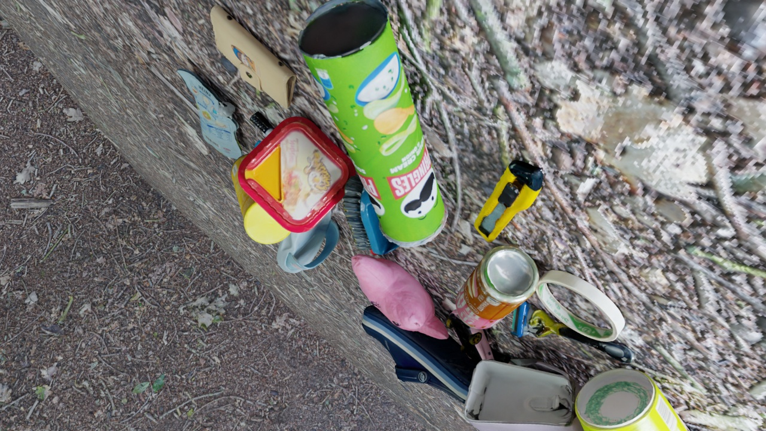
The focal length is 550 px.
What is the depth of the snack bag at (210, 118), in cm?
90.2
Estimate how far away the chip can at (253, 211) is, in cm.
85.5
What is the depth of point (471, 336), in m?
0.783
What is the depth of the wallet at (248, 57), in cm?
62.6
